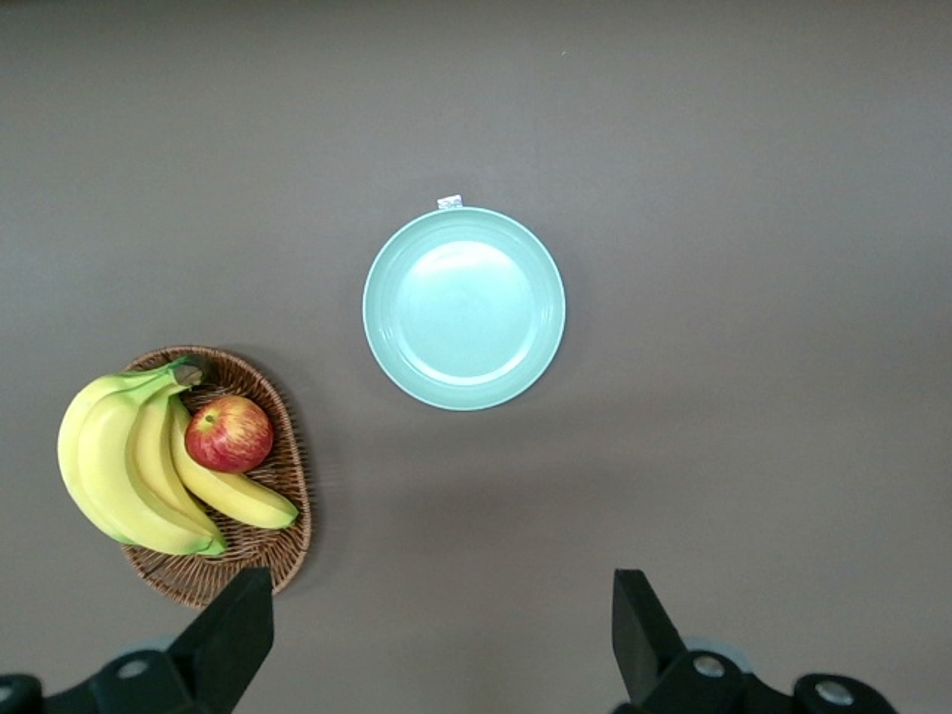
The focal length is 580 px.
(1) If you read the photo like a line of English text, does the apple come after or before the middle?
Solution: Before.
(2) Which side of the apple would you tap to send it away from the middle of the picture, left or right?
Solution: Right.
